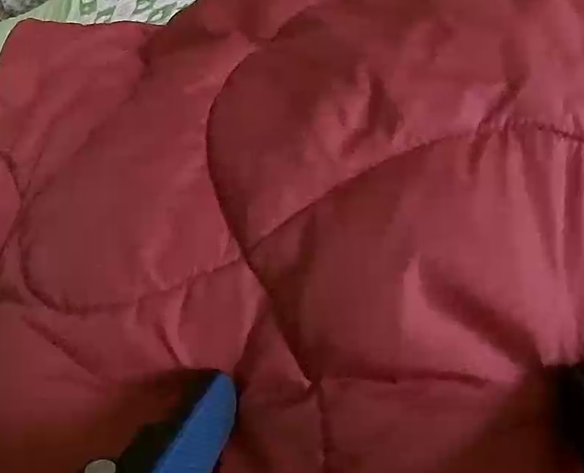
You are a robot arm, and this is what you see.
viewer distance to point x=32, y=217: 15.1 centimetres
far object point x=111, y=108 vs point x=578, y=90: point x=111, y=108
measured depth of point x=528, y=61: 11.6 centimetres
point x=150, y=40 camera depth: 25.5 centimetres
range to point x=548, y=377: 9.3 centimetres
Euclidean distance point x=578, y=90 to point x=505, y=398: 8.9 centimetres
